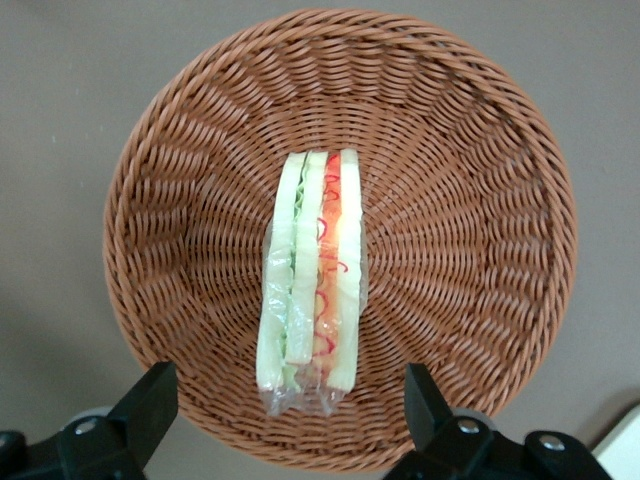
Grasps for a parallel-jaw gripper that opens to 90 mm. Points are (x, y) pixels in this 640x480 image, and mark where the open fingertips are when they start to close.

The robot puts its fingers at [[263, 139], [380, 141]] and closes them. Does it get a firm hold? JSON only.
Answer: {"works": false, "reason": "slips"}

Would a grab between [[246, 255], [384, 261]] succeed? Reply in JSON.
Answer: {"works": true}

